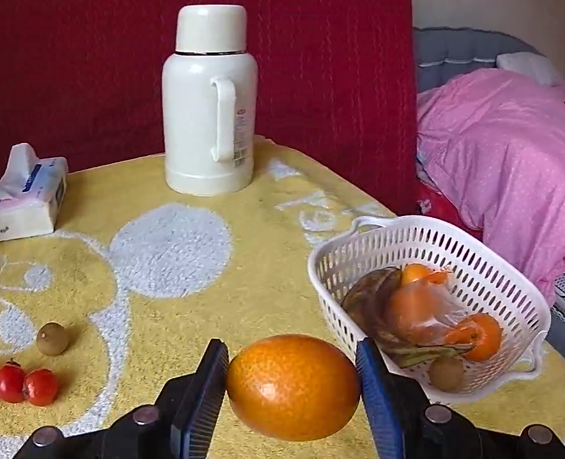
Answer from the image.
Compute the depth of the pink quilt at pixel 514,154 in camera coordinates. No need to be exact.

About 94 cm

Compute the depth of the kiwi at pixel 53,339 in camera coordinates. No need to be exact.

About 22 cm

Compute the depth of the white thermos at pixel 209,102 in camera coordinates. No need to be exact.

About 38 cm

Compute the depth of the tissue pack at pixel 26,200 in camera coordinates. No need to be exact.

About 33 cm

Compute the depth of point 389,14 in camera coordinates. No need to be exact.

About 103 cm

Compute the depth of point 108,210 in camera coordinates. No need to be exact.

About 41 cm

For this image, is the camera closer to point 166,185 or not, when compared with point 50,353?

Nope

